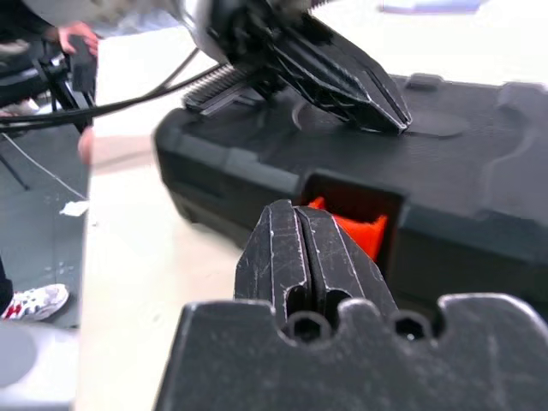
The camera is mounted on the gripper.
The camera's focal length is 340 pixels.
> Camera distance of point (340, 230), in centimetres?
8.0
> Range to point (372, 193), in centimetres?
12.6
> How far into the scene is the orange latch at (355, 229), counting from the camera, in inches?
4.9
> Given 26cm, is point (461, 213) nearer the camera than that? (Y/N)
Y
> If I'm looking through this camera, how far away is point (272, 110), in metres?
0.180
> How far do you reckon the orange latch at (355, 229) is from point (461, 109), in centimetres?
9.1
